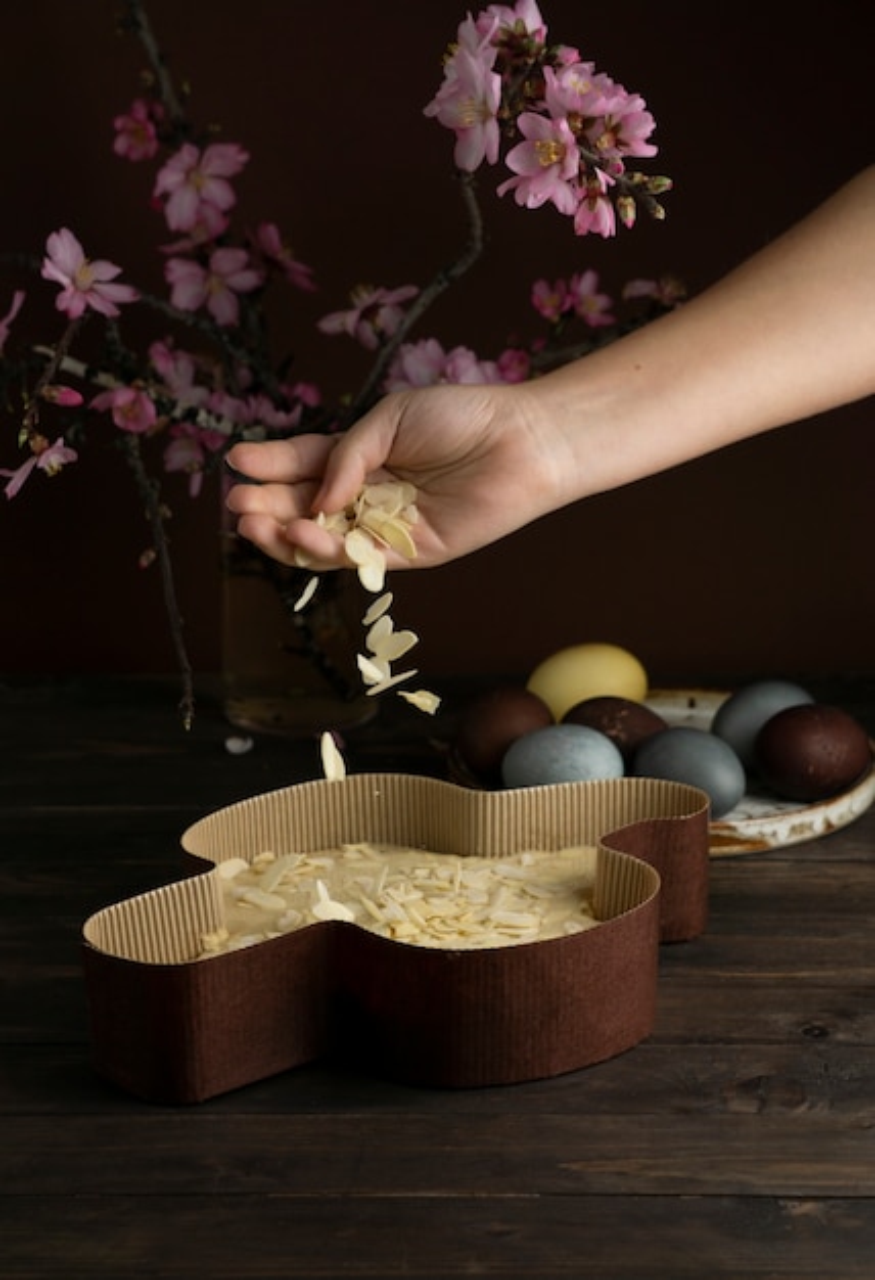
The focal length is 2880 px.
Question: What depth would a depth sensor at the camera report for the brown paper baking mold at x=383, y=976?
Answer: About 4 ft.

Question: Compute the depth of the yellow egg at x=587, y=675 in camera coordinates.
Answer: About 5 ft.

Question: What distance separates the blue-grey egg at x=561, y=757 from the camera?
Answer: About 4 ft.

